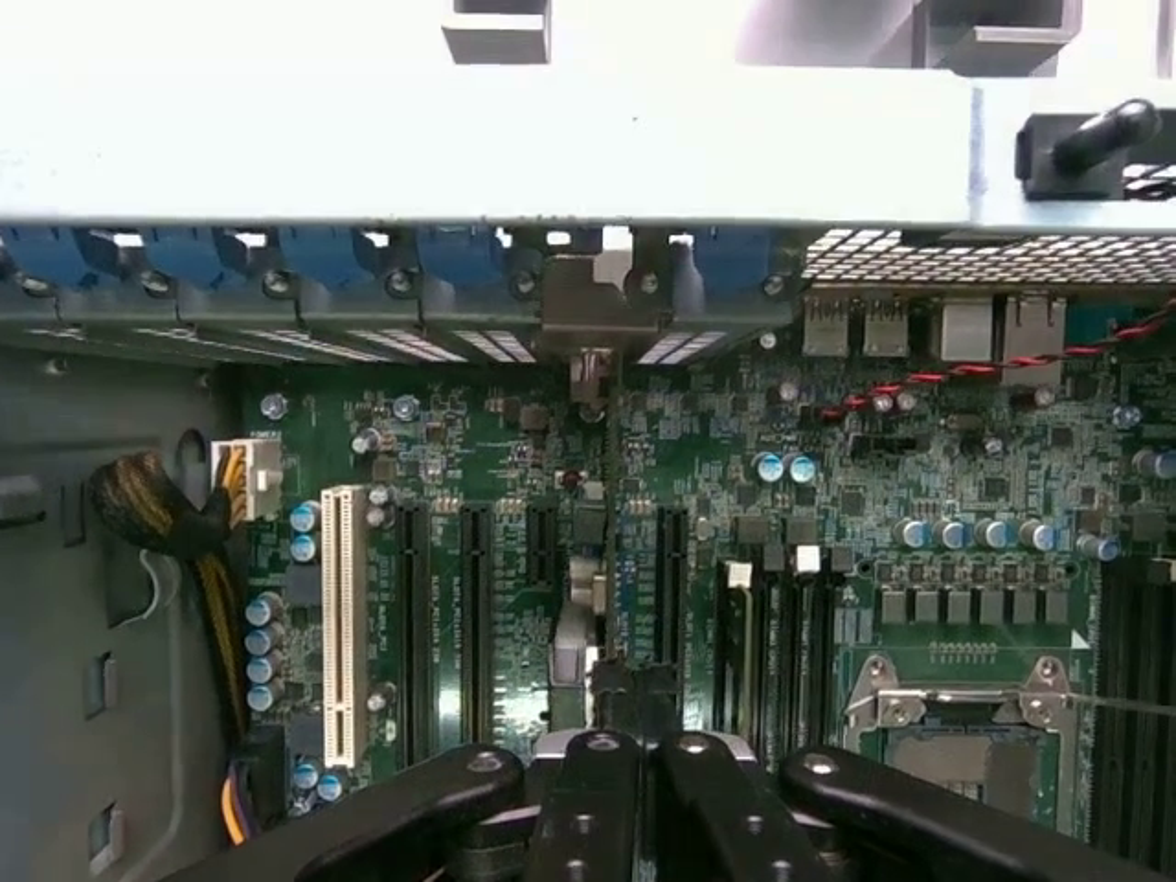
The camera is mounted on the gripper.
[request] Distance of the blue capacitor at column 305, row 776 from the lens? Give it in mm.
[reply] 225
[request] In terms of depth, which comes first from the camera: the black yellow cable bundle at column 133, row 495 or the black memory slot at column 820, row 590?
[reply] black yellow cable bundle
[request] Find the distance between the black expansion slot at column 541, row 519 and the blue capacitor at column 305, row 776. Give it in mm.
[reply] 110
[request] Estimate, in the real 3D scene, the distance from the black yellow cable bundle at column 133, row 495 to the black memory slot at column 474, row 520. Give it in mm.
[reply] 92
